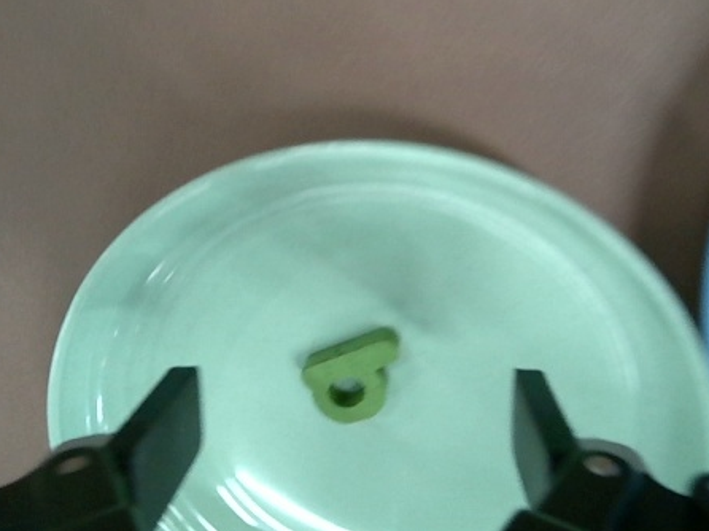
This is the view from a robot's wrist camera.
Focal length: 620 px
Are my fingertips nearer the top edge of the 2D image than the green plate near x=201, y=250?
no
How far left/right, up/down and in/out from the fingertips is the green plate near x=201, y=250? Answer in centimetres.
4.9 to the left, then 3.8 up, then 2.6 forward
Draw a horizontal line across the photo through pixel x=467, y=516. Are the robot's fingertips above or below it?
above
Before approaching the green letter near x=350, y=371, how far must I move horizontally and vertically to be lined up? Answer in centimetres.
0.3 to the left, then 0.1 up
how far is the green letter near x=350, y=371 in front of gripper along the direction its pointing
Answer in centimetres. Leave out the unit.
2.5
